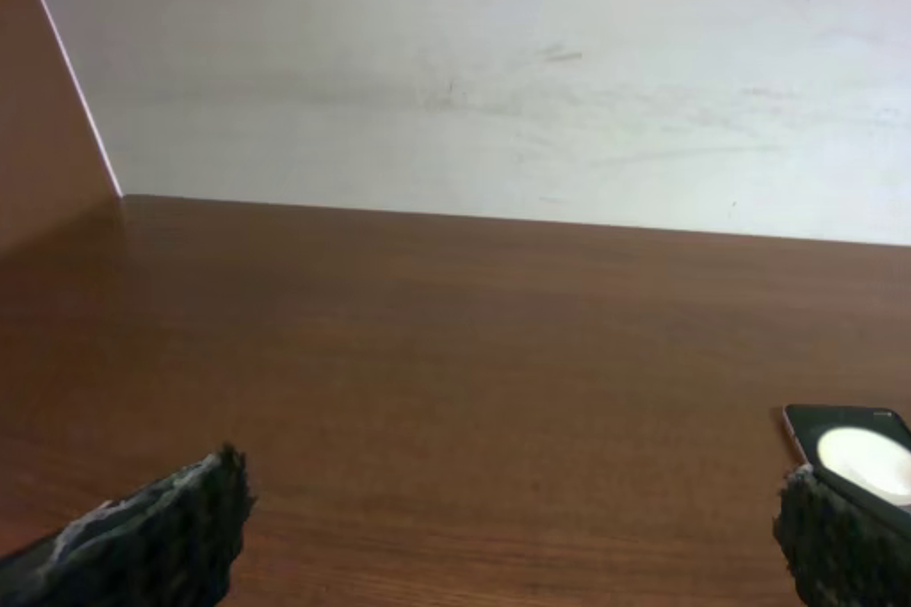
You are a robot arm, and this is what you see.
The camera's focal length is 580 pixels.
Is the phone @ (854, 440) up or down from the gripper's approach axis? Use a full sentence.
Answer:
To aim directly at the phone @ (854, 440), the end effector must shift, in its own frame, down.
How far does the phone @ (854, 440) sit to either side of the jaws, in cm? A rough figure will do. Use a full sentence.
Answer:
The left/right gap between the gripper fingers and the phone @ (854, 440) measures 19 centimetres right.
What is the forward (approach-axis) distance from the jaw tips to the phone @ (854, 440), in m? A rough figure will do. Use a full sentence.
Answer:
The fingertips would come level with the phone @ (854, 440) after a forward move of 0.19 metres.
